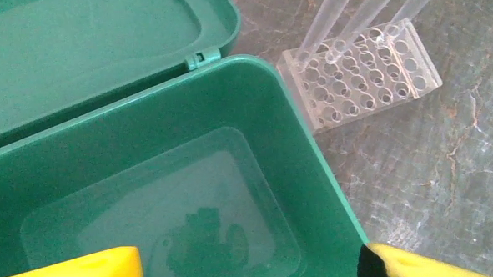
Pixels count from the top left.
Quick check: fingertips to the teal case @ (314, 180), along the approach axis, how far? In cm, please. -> 9.5cm.
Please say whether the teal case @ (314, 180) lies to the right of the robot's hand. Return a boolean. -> True
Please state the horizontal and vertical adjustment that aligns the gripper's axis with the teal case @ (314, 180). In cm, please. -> Right: 3.9cm; down: 3.4cm.
